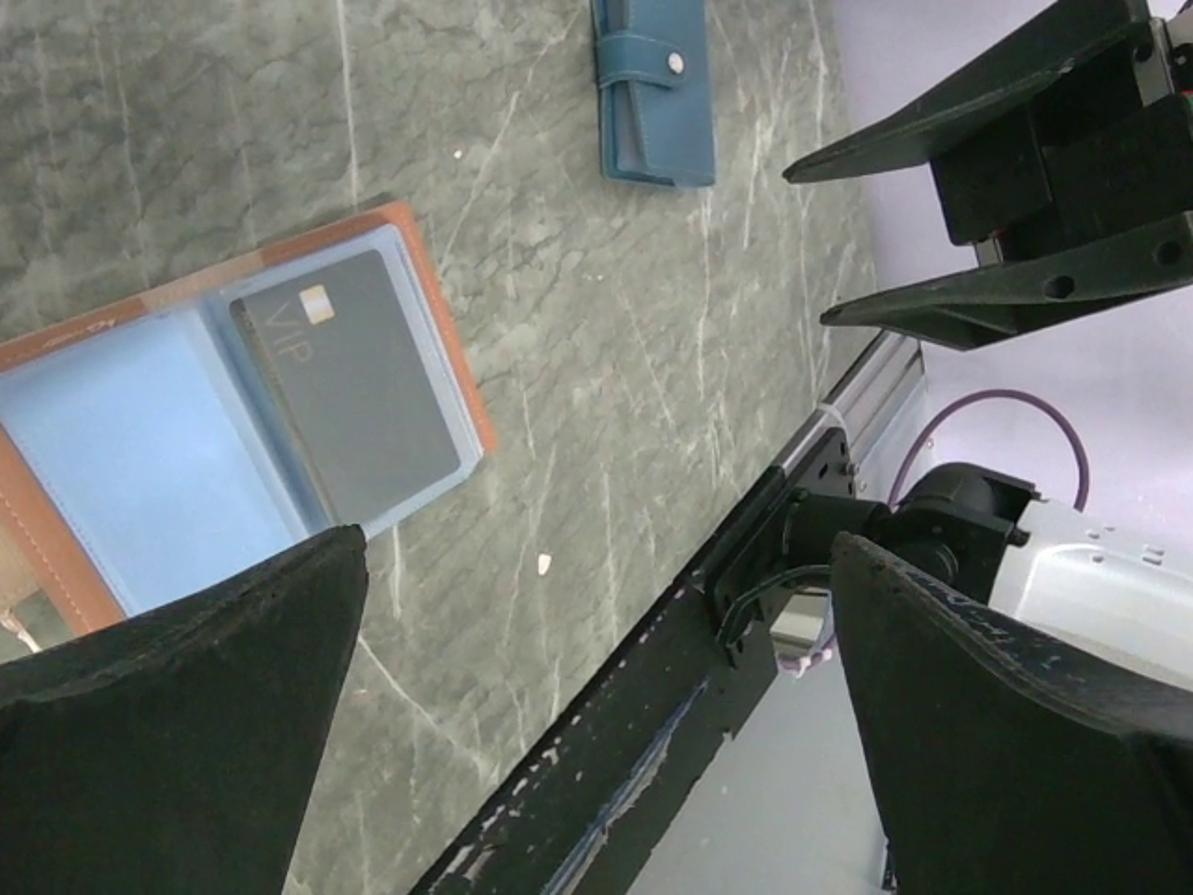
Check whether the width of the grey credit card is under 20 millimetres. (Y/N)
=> N
